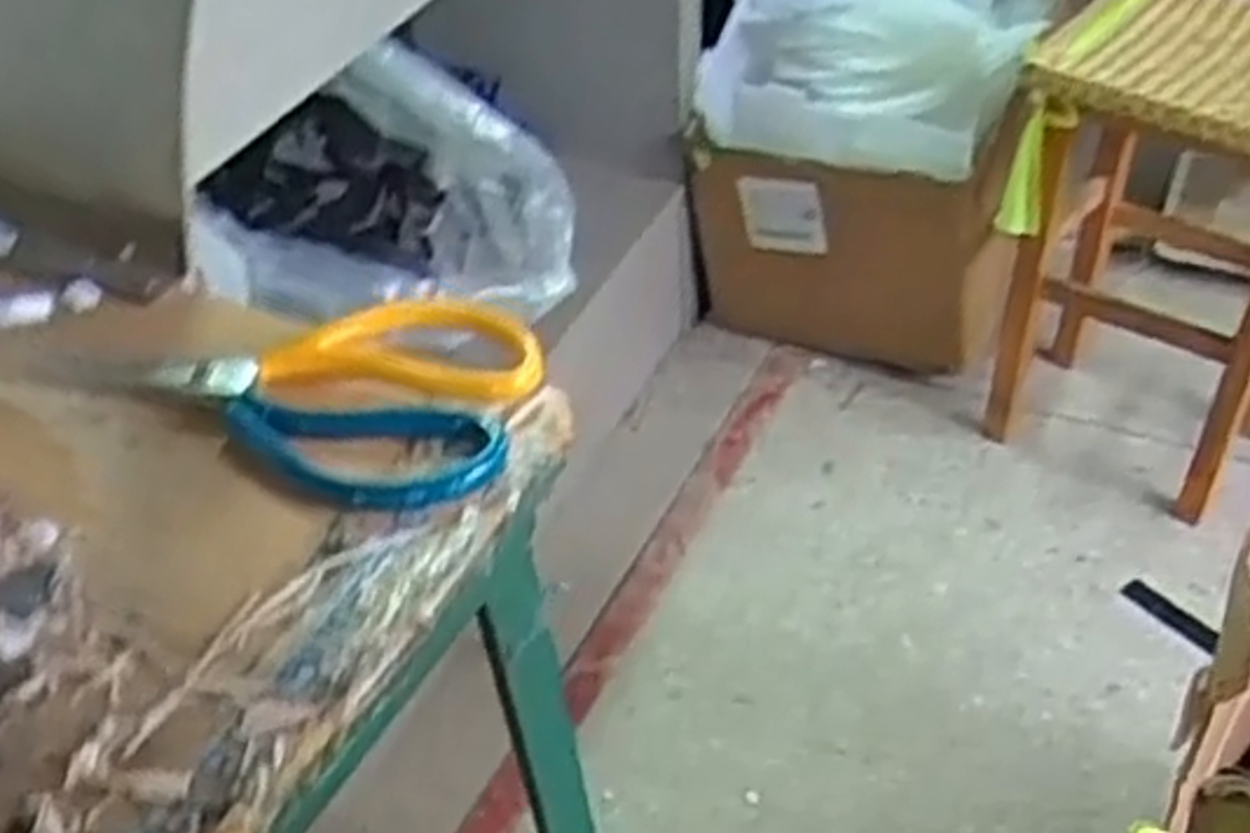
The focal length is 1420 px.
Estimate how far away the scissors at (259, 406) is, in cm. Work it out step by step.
Opposite edges: (75, 390), (505, 313)
True size across the line of sight ≈ 16.4 cm
Apparent size = sqrt((505 - 75)^2 + (390 - 313)^2) = 437 px
Depth = focal length * true size / apparent size = 1420 * 16.4 / 437 = 53.3 cm
